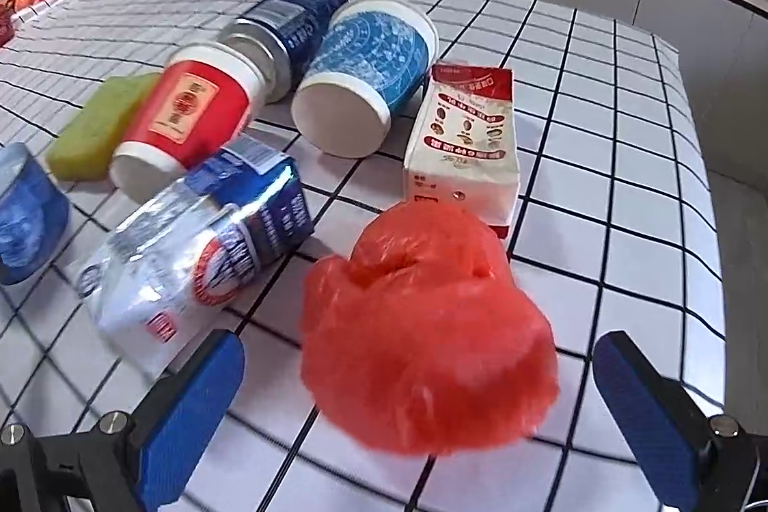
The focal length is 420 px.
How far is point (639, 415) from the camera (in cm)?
7.8
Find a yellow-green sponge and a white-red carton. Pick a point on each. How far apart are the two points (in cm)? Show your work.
Yellow-green sponge: at (102, 124), depth: about 22.7 cm
White-red carton: at (463, 137), depth: about 19.8 cm
Difference across the image: about 24.1 cm
Depth difference = 22.7 - 19.8 = 2.9 cm
Total distance = sqrt(difference across the image^2 + depth difference^2) = sqrt(24.1^2 + 2.9^2) = 24.3 cm
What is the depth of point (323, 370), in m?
0.108
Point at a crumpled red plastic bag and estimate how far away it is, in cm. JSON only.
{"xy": [424, 327], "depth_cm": 10.5}
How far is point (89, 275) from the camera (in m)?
0.116
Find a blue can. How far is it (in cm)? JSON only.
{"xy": [285, 16], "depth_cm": 23.9}
